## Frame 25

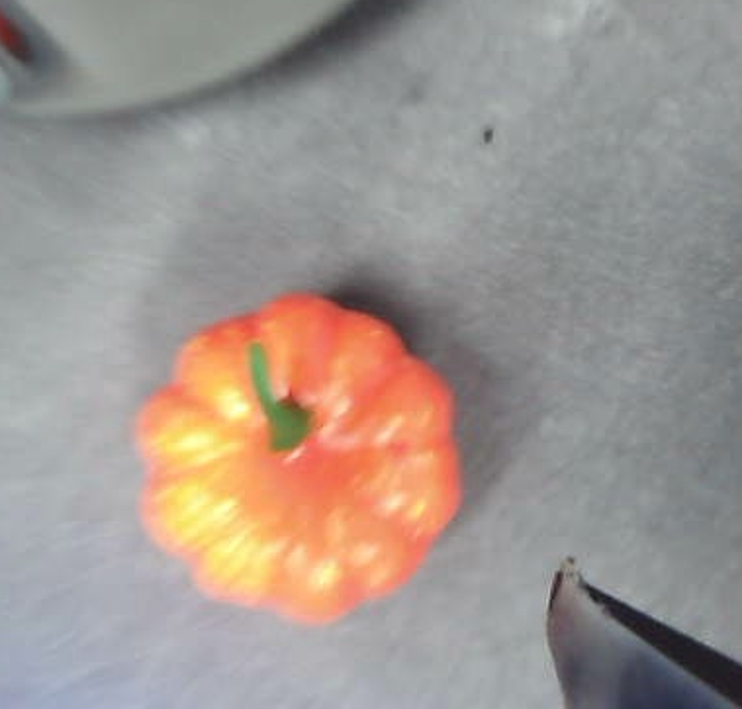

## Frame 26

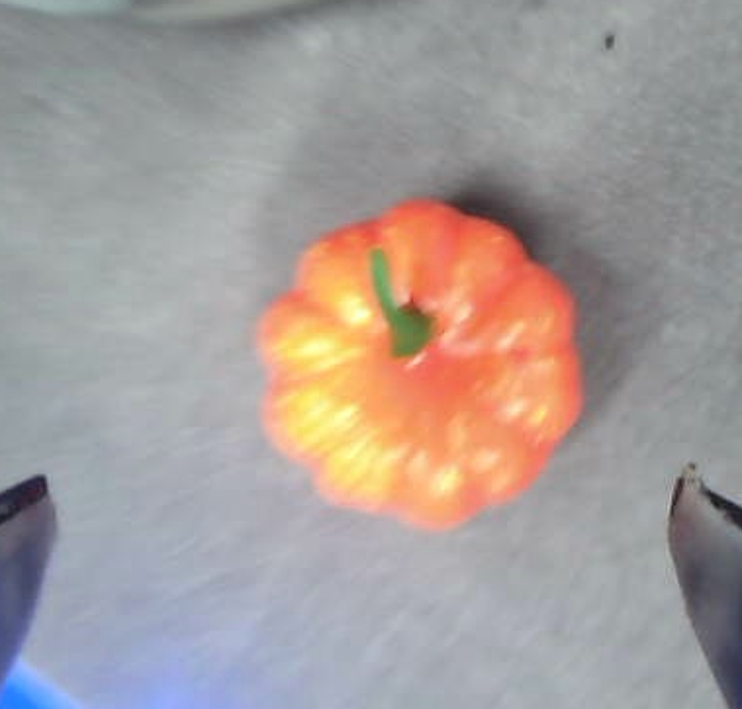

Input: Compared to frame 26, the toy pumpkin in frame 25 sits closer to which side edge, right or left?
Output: left
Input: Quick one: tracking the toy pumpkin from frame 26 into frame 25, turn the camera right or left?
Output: left
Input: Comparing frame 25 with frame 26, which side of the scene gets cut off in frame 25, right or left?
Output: left
